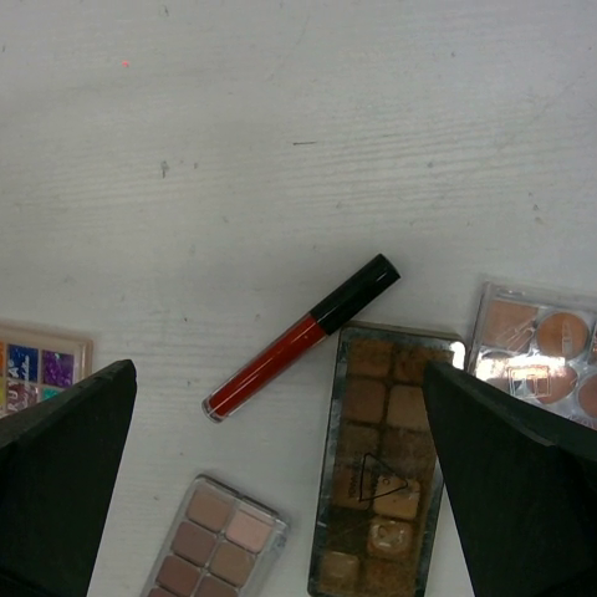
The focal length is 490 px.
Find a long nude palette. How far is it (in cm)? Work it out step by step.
Location: (224, 541)
Edge pixels: (169, 534), (265, 576)
Apparent size = sqrt((265 - 169)^2 + (576 - 534)^2) = 105 px
Actual size ≈ 5.0 cm
Depth = focal length * actual size / apparent size = 490 * 5.0 / 105 = 23.3 cm
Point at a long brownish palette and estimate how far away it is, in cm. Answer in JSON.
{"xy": [379, 498], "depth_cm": 21.4}
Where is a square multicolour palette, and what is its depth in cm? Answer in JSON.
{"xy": [15, 367], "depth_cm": 23.9}
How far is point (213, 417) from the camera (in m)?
0.218
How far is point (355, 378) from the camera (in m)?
0.209
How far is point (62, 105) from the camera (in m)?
0.220
